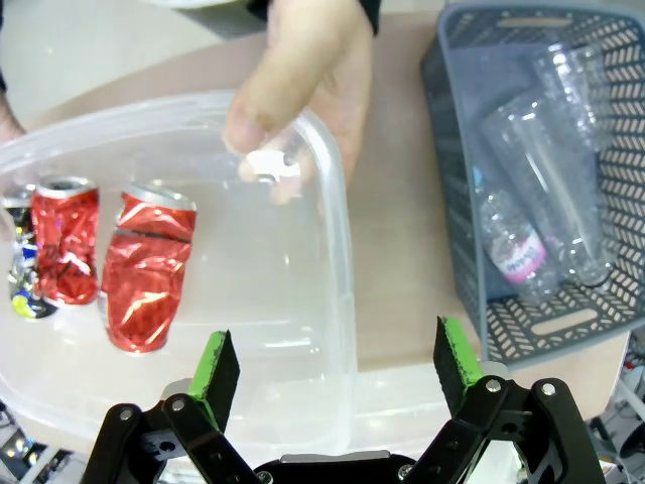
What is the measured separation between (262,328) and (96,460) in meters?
0.330

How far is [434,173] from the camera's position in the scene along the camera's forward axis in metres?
0.354

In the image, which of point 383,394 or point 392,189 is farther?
point 383,394

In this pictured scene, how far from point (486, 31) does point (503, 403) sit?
1.014 feet

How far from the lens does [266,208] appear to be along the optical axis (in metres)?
0.360

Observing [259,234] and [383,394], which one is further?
[383,394]

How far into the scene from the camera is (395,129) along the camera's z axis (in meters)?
0.344

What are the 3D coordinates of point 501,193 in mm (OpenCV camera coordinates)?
(183, -57, 341)

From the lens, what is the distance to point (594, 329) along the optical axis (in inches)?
11.13

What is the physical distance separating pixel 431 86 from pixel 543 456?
1.000 ft

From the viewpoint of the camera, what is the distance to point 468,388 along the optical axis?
9.6cm

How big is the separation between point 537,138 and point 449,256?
0.163m

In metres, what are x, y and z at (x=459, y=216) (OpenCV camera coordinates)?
(0.126, -0.030, 0.321)

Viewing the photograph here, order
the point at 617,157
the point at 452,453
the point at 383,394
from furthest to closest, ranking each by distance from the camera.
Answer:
the point at 383,394 → the point at 617,157 → the point at 452,453

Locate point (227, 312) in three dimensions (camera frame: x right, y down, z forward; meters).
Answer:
(-0.106, 0.070, 0.393)

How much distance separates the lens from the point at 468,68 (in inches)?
12.60

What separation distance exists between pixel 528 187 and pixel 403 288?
0.178 metres

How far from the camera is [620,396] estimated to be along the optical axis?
134.3 cm

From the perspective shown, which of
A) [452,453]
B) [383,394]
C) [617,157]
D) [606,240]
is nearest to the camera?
[452,453]

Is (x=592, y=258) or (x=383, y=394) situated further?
(x=383, y=394)

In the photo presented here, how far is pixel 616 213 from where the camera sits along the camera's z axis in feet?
1.040

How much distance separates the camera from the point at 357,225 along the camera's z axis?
0.375 m

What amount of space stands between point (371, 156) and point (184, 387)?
0.975ft
